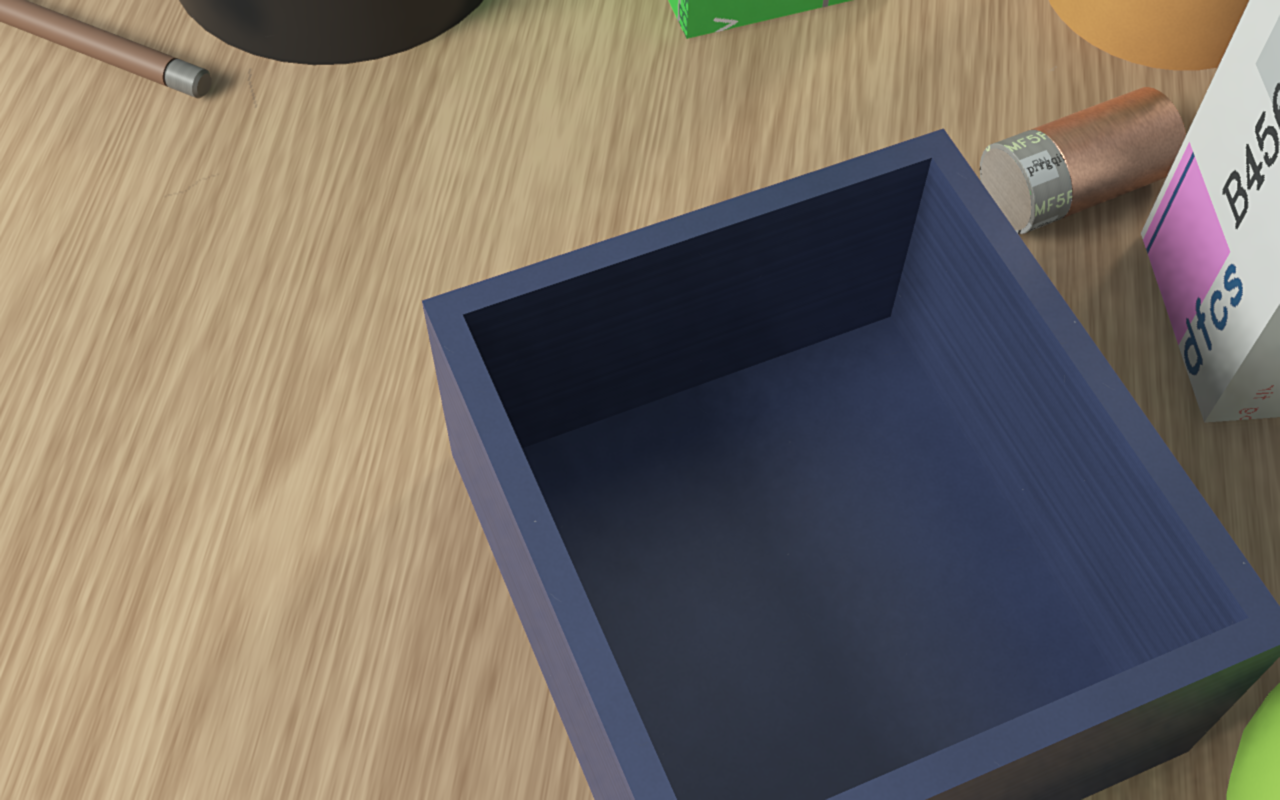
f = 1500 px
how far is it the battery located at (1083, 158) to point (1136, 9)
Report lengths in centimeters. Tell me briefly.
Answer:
Straight line: 6.7 cm.
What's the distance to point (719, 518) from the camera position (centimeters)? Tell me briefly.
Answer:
36.8 cm.
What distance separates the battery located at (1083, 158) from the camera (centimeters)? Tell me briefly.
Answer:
Looks like 40.2 cm.
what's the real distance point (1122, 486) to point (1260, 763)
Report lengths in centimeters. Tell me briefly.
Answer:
My estimate is 6.0 cm.
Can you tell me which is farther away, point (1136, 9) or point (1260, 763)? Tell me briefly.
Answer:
Point (1136, 9) is the more distant one.
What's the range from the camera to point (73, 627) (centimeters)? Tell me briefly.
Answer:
I'd say 35.4 cm.
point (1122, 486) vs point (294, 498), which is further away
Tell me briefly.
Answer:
That's point (294, 498).
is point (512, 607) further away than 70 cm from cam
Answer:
no
